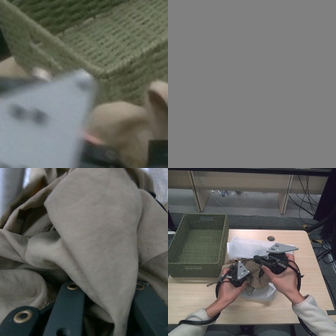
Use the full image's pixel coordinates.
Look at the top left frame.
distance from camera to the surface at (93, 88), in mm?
Roughly 145 mm from the viewpoint.

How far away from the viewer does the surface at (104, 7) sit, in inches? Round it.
Looks like 23 in.

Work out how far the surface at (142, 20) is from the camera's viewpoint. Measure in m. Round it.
Approximately 0.55 m.

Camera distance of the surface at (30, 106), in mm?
About 134 mm from the camera.

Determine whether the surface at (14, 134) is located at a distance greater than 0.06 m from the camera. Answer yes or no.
yes

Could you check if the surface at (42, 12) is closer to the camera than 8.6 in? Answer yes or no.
no

